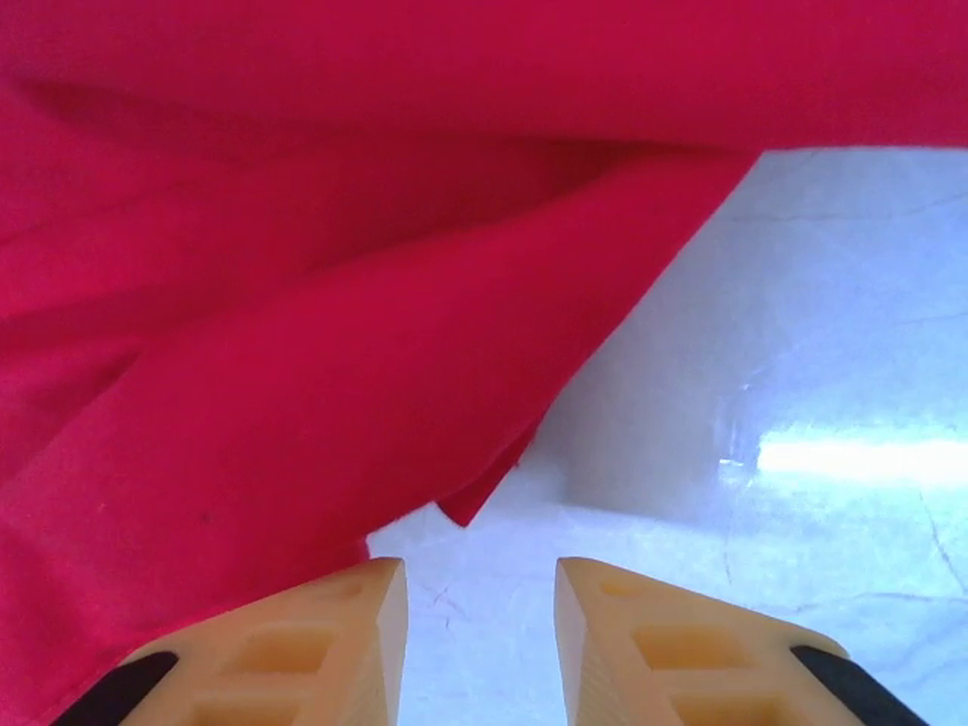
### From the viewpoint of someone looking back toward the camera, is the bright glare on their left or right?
Left.

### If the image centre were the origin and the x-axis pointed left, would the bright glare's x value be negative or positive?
Negative.

